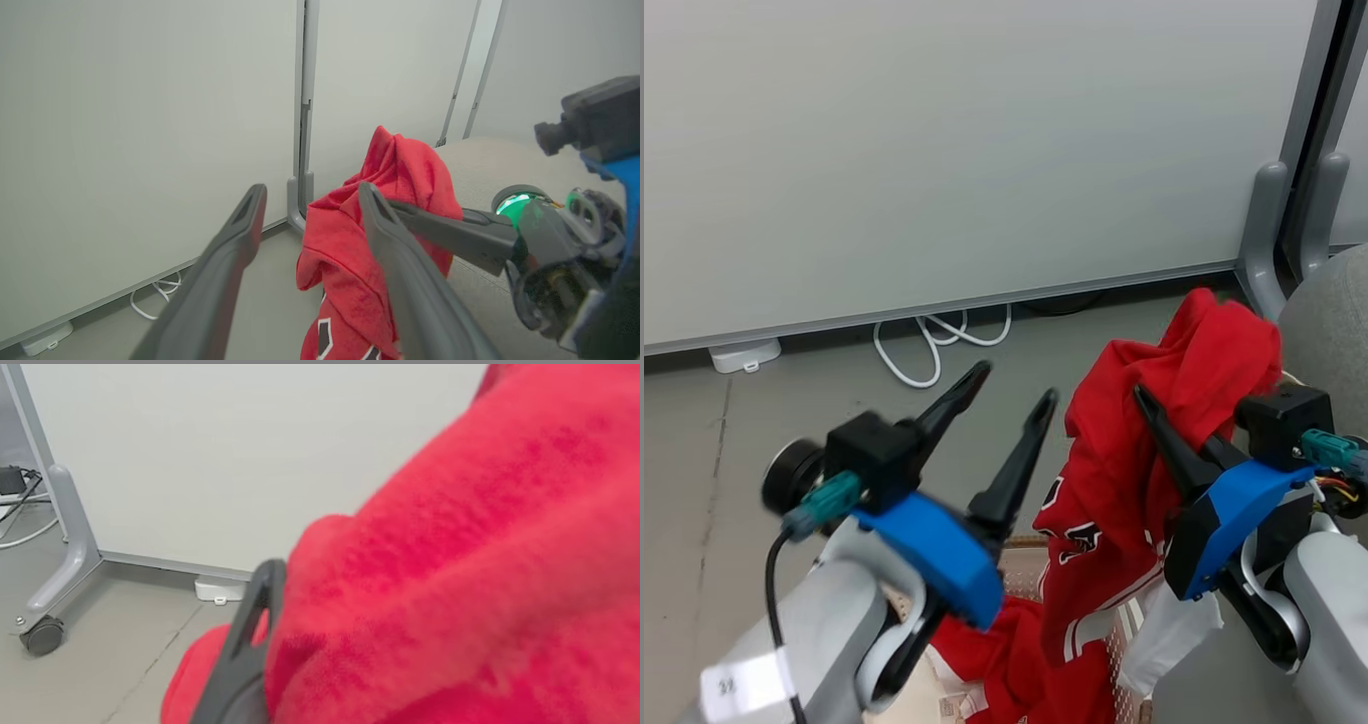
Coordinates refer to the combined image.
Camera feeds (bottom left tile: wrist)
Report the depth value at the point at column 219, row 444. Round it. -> About 74 cm.
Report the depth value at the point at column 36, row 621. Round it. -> About 82 cm.
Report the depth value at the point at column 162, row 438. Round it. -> About 76 cm.
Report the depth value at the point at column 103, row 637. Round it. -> About 87 cm.
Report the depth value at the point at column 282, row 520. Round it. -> About 78 cm.
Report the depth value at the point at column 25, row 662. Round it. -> About 83 cm.
